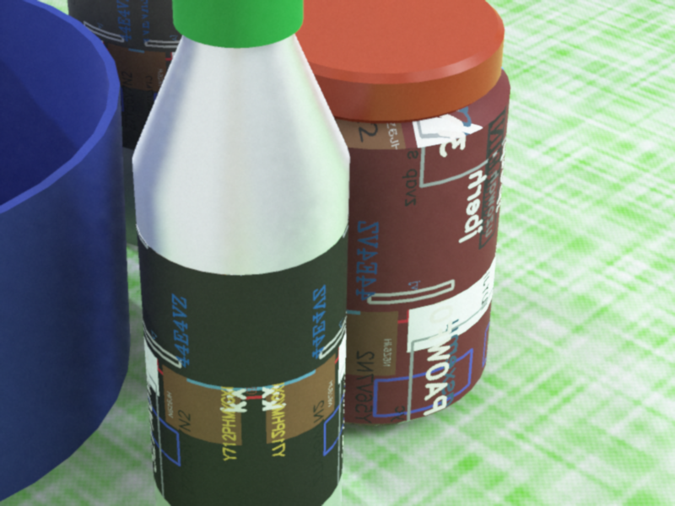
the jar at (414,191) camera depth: 16.6 inches.
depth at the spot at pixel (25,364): 16.8 inches.
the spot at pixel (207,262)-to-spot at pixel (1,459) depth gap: 2.7 inches.
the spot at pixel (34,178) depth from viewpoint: 21.1 inches.
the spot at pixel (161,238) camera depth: 14.6 inches.
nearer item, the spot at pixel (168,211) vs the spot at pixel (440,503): The spot at pixel (168,211).
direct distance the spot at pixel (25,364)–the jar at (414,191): 4.6 inches.
